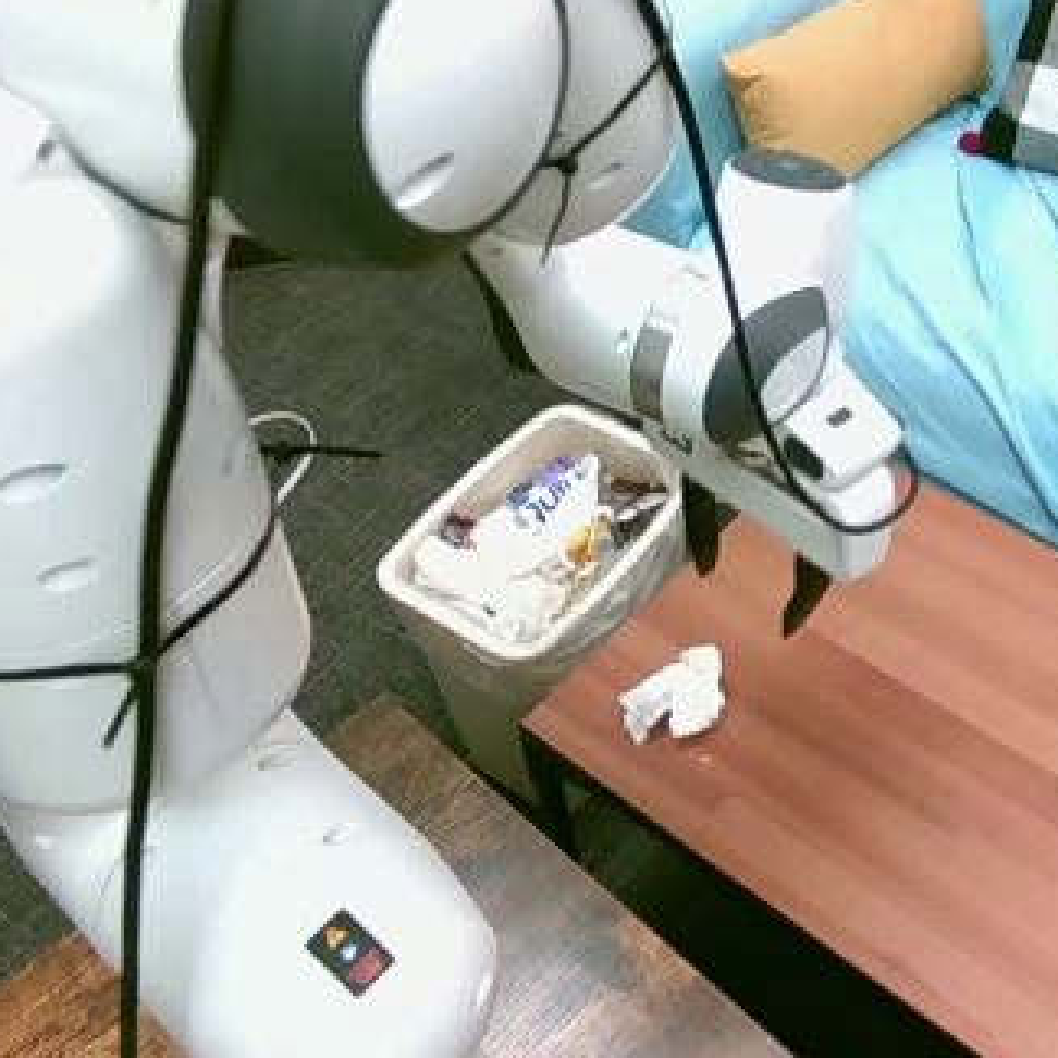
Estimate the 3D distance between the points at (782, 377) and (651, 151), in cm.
22.5
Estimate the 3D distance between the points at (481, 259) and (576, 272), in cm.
6.9
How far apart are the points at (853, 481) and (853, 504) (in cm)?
1.5
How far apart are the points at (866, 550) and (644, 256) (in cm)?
24.5
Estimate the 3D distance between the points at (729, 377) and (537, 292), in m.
0.119
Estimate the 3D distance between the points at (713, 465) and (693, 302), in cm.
21.8
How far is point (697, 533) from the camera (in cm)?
95.2
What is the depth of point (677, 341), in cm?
67.6
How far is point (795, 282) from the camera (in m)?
0.712
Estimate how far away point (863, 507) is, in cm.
80.3
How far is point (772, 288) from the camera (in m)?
0.696
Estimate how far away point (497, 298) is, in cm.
70.0
